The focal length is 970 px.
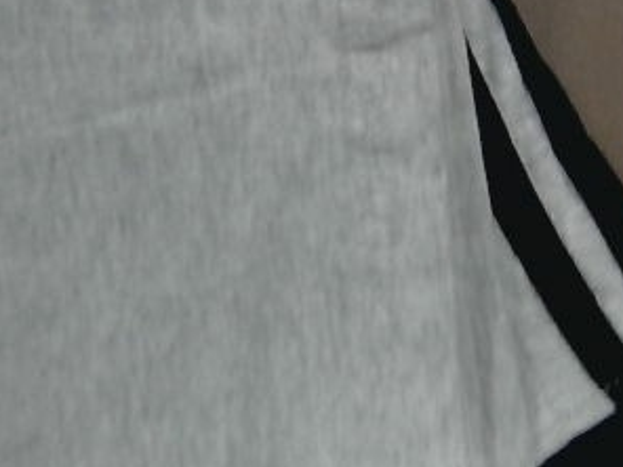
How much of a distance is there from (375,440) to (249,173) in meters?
0.069

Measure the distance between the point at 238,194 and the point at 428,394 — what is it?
0.210 feet

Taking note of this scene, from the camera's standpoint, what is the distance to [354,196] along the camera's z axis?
22.7 cm

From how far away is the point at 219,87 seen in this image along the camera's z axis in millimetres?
233

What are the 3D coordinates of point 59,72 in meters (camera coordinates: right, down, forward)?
(-0.058, -0.038, 0.236)

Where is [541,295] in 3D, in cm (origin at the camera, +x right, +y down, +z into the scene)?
(5.5, 1.5, 22.6)

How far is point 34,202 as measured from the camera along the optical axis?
0.235 m

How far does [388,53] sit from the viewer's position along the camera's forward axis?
228mm

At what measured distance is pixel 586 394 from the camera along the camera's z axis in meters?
0.224

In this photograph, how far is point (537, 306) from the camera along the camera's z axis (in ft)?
0.744

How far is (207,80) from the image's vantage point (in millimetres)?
233

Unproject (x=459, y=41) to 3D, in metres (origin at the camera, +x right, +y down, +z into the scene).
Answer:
(0.035, -0.046, 0.228)

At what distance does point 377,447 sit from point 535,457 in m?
0.037

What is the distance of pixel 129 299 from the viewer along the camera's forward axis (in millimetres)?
231

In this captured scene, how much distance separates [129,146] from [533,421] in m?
0.115

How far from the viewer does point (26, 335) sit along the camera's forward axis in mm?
233

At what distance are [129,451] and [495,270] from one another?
0.094 metres

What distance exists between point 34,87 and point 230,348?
7.6 cm
